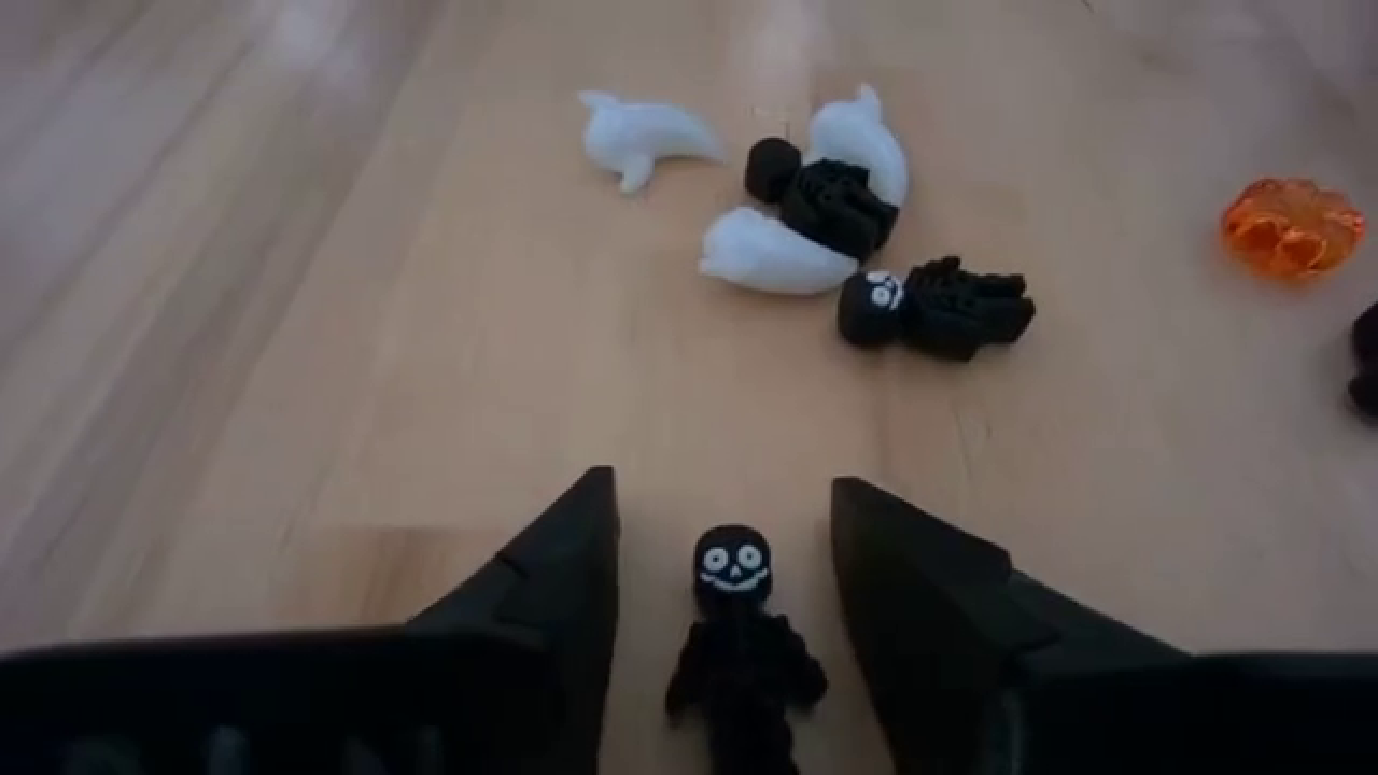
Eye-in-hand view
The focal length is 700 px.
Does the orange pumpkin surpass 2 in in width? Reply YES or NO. NO
